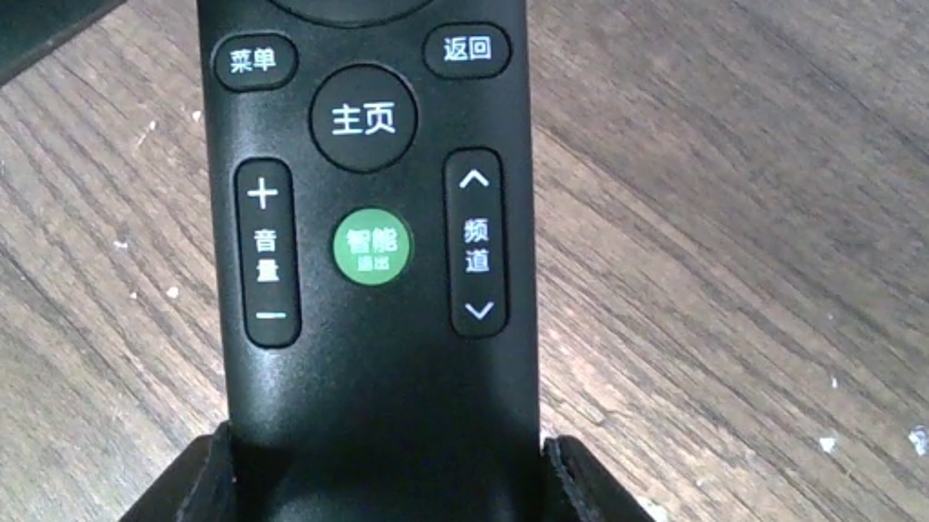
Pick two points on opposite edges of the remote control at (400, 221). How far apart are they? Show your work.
Physical span ≈ 3.7 cm
Endpoints: (215, 230), (532, 216)
Span in the image = √((532 − 215)² + (230 − 216)²) = 317 px
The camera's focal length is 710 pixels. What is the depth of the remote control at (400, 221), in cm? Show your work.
Distance from the camera = focal length × physical span / span in the image = 710 × 3.7 / 317 = 8.3 cm
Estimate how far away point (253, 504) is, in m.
0.07
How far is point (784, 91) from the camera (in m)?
0.21
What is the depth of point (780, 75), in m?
0.22
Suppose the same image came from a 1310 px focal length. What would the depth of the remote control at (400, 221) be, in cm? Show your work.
Distance from the camera = focal length × physical span / span in the image = 1310 × 3.7 / 317 = 15.3 cm
